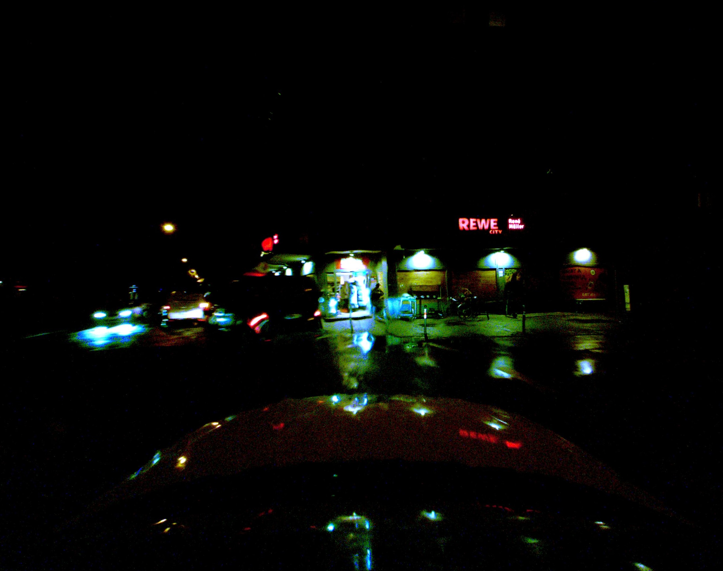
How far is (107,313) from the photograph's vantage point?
18.2m

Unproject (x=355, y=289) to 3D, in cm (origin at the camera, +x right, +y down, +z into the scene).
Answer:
(-37, 25, 1842)

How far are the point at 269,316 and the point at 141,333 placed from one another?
857 cm

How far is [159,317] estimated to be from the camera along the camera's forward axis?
57.1ft

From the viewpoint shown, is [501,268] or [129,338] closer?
[129,338]

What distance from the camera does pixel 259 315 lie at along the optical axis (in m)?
6.73

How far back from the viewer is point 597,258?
15557mm

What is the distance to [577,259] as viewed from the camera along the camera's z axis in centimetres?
1553

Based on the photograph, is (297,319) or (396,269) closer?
(297,319)

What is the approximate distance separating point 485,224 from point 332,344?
955cm

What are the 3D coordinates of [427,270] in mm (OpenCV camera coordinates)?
(3427, -789, 14922)

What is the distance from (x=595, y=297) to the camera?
608 inches

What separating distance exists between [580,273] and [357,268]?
12.1 meters

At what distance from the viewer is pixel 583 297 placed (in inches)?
609

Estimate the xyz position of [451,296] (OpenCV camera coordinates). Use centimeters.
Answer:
(469, 55, 1499)

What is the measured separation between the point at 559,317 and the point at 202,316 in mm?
17498

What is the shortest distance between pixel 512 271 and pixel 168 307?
17.8m

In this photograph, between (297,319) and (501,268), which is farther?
(501,268)

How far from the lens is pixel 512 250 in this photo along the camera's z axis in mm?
15277

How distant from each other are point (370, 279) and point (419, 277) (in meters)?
2.68

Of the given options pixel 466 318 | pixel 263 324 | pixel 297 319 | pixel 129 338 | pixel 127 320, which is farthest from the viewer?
pixel 127 320

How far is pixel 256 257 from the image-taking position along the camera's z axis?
101 ft

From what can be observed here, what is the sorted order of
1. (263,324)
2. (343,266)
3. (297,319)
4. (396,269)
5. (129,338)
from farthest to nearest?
(343,266), (396,269), (129,338), (297,319), (263,324)
